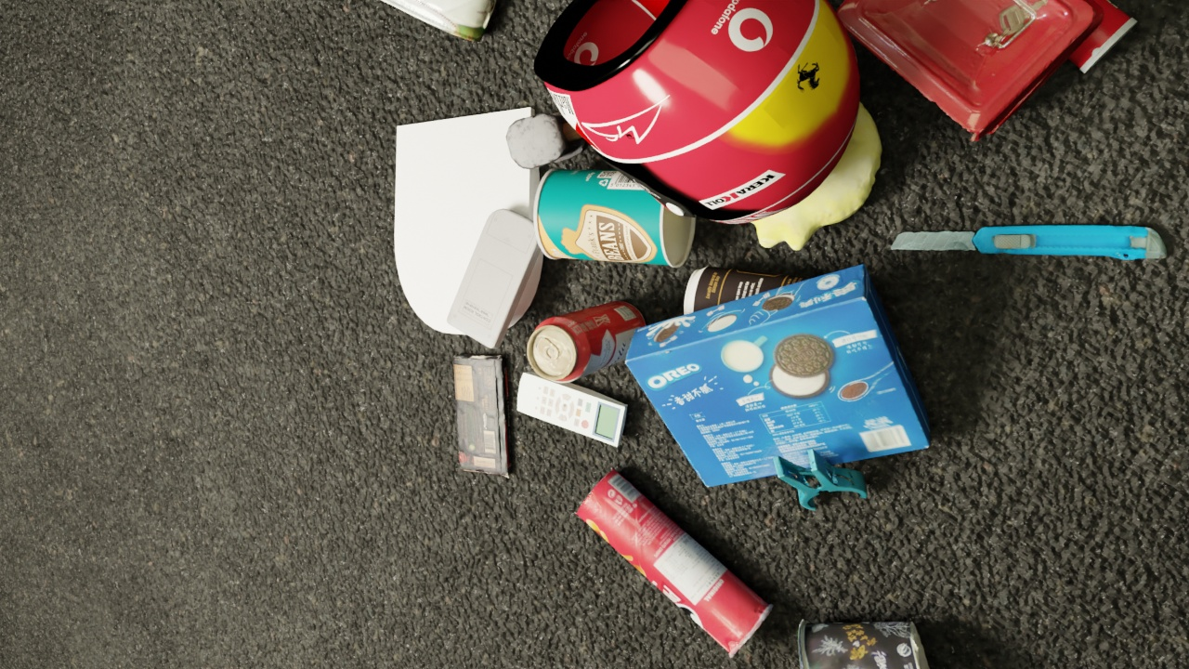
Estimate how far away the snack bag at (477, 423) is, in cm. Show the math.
Edge pixels: (478, 355), (483, 472)
Real span across the view ≈ 14.7 cm
Span in the image = √((483 - 478)² + (472 - 355)²) = 117 px
Focal length ≈ 850 px
Distance = focal length · real span / span in the image = 850 · 14.7 / 117 = 106.8 cm
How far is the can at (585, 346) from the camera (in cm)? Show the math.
Edge pixels: (526, 355), (645, 324)
Real span across the view ≈ 12.9 cm
Span in the image = √((645 - 526)² + (355 - 324)²) = 123 px
Distance = focal length · real span / span in the image = 850 · 12.9 / 123 = 89.1 cm
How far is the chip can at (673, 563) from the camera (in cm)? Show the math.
Edge pixels: (591, 491), (753, 633)
Real span across the view ≈ 24.2 cm
Span in the image = √((753 - 591)² + (633 - 491)²) = 215 px
Distance = focal length · real span / span in the image = 850 · 24.2 / 215 = 95.7 cm
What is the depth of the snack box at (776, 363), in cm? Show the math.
Edge pixels: (662, 422), (900, 353)
Real span across the view ≈ 24.1 cm
Span in the image = √((900 - 662)² + (422 - 353)²) = 248 px
Distance = focal length · real span / span in the image = 850 · 24.1 / 248 = 82.6 cm
